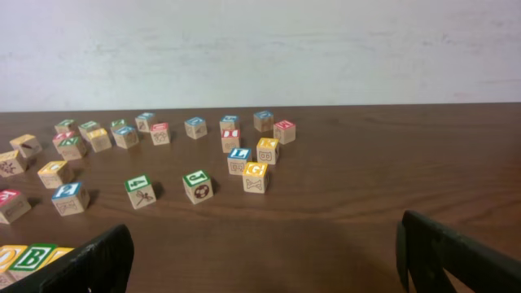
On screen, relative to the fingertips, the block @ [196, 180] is higher.
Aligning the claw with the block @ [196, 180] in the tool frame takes 0.08 metres left and 0.12 metres down.
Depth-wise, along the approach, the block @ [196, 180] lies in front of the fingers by 0.23 metres.
